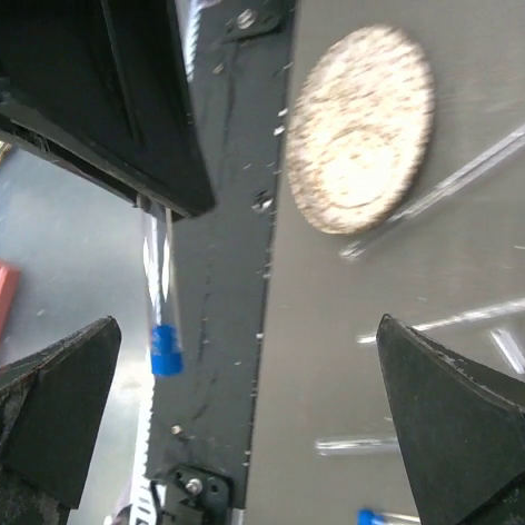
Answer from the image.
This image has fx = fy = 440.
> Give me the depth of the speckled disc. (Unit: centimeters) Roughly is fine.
35
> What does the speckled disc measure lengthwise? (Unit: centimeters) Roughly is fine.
17
